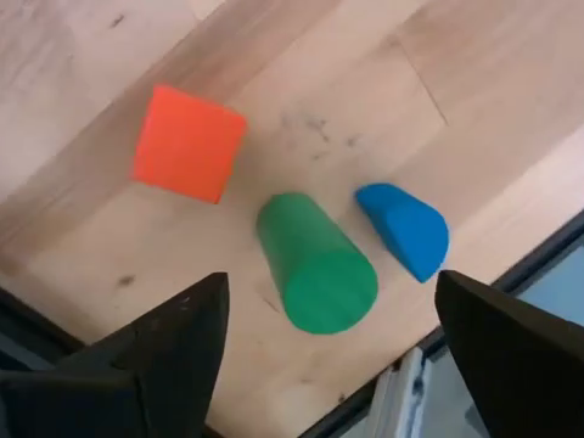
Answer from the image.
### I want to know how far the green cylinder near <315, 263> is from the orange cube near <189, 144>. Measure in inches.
2.1 in.

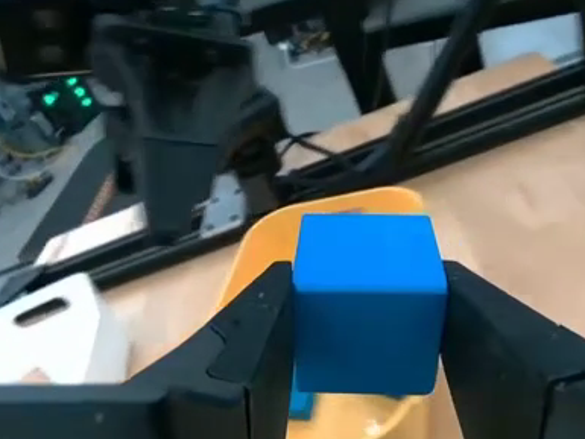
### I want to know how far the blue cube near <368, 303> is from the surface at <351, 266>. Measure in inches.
0.4 in.

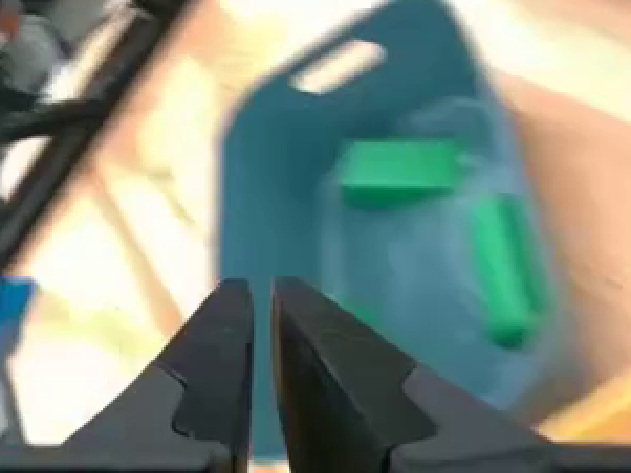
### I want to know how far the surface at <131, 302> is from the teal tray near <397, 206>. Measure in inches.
9.1 in.

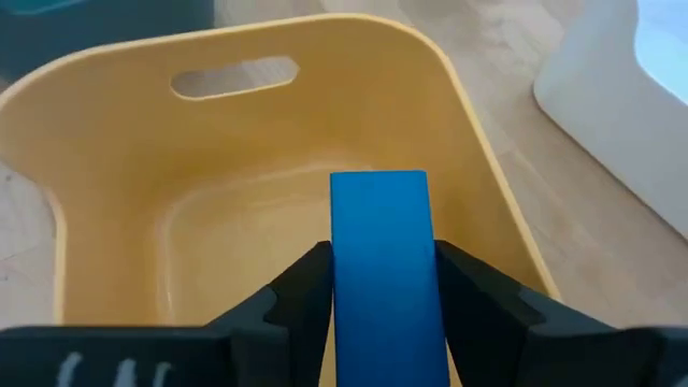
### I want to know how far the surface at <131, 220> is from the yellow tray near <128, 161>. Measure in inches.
1.0 in.

